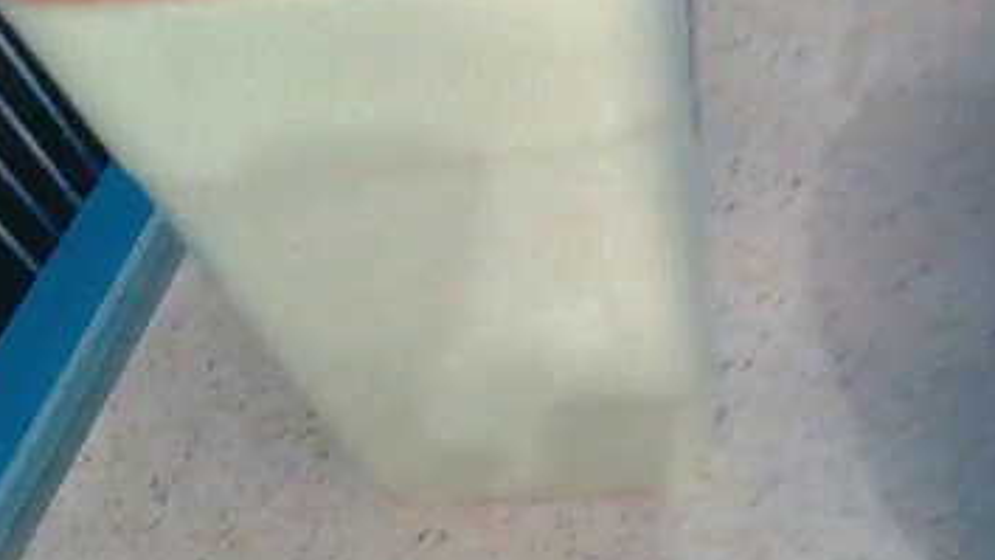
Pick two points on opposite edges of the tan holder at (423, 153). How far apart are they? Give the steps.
Actual span ≈ 12.1 cm
Edges: (71, 104), (689, 71)
Span in pixels = √((689 - 71)² + (104 - 71)²) = 619 px
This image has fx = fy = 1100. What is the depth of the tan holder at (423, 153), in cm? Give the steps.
Depth = focal length × actual span / span in pixels = 1100 × 12.1 / 619 = 21.5 cm
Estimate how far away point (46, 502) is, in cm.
36.7
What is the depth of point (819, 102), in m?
0.43
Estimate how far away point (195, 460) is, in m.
0.37
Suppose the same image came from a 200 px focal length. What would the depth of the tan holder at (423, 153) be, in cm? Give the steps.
Depth = focal length × actual span / span in pixels = 200 × 12.1 / 619 = 3.9 cm
